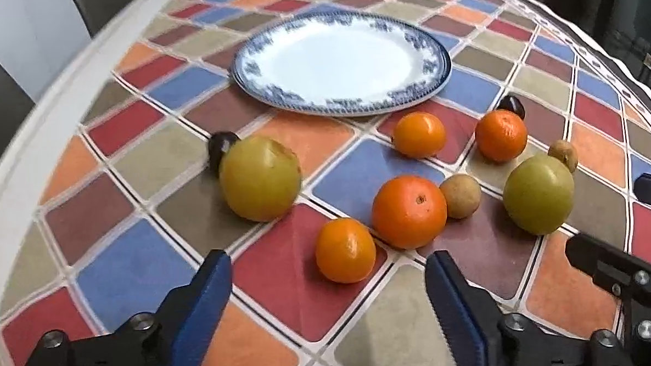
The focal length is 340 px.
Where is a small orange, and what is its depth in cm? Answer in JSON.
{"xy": [409, 210], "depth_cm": 16.8}
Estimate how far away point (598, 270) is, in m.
0.103
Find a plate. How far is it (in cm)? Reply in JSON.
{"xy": [333, 63], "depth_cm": 33.0}
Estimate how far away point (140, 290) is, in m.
0.167
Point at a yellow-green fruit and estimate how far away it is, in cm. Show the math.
Position in the image: (260, 173)
Endpoints: (238, 215), (279, 143)
Apparent size = sqrt((279 - 238)^2 + (215 - 143)^2) = 83 px
Physical size: about 4.7 cm
Depth = focal length * physical size / apparent size = 340 * 4.7 / 83 = 19.3 cm
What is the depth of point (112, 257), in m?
0.181
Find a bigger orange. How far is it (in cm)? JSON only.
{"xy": [501, 133], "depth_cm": 21.3}
